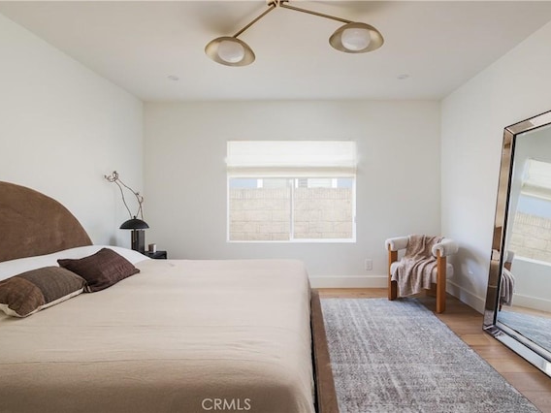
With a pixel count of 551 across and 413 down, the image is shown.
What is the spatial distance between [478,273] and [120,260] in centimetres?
341

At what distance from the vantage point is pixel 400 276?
11.0ft

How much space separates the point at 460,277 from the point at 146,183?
4094 millimetres

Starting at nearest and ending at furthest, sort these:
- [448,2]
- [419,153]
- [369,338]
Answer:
[448,2], [369,338], [419,153]

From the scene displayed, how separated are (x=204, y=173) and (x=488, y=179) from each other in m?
3.26

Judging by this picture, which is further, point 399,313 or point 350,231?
point 350,231

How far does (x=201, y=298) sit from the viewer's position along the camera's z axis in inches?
67.2

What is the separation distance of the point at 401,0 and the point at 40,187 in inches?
118

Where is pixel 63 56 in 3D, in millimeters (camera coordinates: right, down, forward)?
(-1876, -1327, 2744)

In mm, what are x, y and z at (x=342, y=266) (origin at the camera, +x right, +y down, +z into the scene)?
(899, 794, 4060)

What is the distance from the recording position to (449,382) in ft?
6.18

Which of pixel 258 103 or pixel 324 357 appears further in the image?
pixel 258 103

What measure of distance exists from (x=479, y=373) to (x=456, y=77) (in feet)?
9.24

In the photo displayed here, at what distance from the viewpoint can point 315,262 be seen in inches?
161

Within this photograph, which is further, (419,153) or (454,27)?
(419,153)

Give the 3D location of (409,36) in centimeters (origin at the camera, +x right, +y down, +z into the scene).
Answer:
(106, -135, 240)

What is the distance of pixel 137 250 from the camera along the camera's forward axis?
341 cm

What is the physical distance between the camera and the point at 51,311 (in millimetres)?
1546

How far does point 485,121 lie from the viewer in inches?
119

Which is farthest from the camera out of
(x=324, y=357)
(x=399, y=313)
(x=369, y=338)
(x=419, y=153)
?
(x=419, y=153)

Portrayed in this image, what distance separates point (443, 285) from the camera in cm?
311

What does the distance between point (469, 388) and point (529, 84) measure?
92.4 inches

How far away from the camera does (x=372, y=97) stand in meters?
3.87
